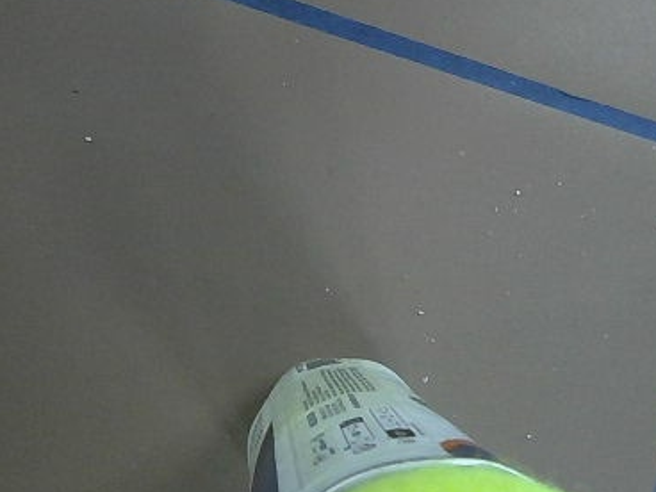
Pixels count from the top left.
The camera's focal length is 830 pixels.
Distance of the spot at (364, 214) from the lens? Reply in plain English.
In camera coordinates, the spot at (364, 214) has a depth of 13 inches.
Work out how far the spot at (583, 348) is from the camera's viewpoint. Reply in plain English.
The photo places the spot at (583, 348) at a depth of 13 inches.
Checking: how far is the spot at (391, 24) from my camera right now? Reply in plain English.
Looking through the camera, the spot at (391, 24) is about 13 inches away.
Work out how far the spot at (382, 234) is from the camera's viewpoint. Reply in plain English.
The estimated depth of the spot at (382, 234) from the camera is 13 inches.
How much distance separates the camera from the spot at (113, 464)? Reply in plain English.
The camera is separated from the spot at (113, 464) by 12 inches.
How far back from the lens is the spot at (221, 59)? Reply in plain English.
The z-distance from the camera to the spot at (221, 59) is 13 inches.
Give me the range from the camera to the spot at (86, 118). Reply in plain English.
The z-distance from the camera to the spot at (86, 118) is 12 inches.
